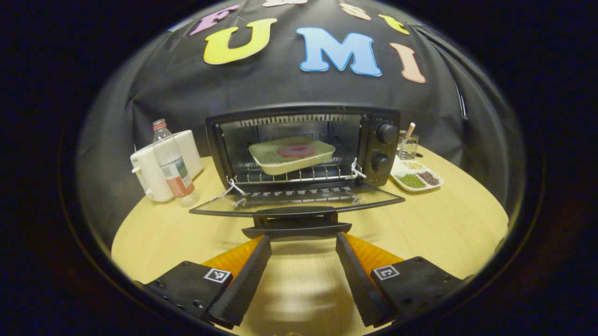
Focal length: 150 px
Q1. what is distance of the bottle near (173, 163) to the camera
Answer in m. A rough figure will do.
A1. About 0.24 m.

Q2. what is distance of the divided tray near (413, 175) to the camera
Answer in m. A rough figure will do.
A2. About 0.33 m.

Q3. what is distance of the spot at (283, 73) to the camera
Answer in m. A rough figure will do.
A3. About 0.45 m.

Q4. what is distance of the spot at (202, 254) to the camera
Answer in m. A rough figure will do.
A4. About 0.18 m.

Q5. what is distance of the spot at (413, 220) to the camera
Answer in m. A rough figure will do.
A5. About 0.21 m.

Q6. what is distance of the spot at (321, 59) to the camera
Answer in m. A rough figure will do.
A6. About 0.42 m.

